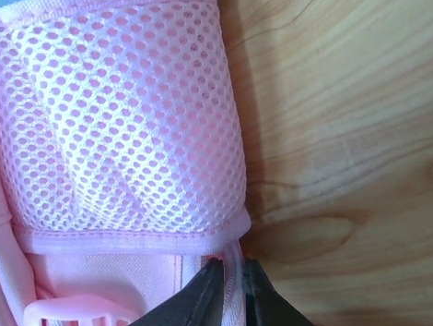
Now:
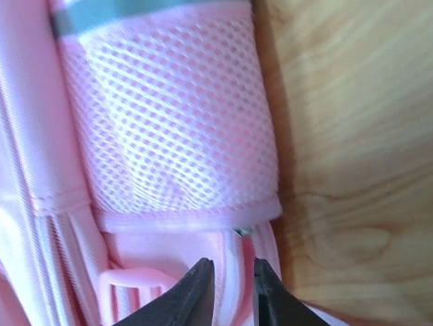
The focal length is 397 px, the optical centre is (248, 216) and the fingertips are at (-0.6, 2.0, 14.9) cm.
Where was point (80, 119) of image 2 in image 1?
out of view
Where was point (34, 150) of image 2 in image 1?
out of view
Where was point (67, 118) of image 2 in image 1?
out of view
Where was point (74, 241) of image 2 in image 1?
out of view
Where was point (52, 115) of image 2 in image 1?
out of view
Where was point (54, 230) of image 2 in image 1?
out of view
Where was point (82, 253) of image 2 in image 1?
[0, 282]
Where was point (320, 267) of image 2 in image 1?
[275, 261]
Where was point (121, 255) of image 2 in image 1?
[52, 280]
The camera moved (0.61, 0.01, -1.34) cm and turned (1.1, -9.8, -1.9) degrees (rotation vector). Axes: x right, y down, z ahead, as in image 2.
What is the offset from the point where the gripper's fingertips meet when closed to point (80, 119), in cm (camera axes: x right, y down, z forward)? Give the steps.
In image 1: out of view, so can't triangulate
Depth by eye: about 16.2 cm
Right of the camera = (x - centre x) * depth / focal length = (80 - 248) * 16.2 / 397 = -6.9 cm
Down from the camera = (y - centre y) * depth / focal length = (119 - 216) * 16.2 / 397 = -4.0 cm
Offset = (right, down, depth) - fingertips = (-6.9, -4.0, 16.2) - (-0.6, 2.0, 14.9) = (-6.3, -6.0, 1.3) cm
Would closing now pinch that exact spot? no
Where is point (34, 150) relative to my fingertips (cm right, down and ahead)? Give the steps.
In image 1: out of view, so can't triangulate
Depth by eye: about 15.8 cm
Right of the camera = (x - centre x) * depth / focal length = (34 - 248) * 15.8 / 397 = -8.5 cm
Down from the camera = (y - centre y) * depth / focal length = (150 - 216) * 15.8 / 397 = -2.6 cm
Offset = (right, down, depth) - fingertips = (-8.5, -2.6, 15.8) - (-0.6, 2.0, 14.9) = (-7.9, -4.6, 0.9) cm
Would closing now pinch that exact spot? no
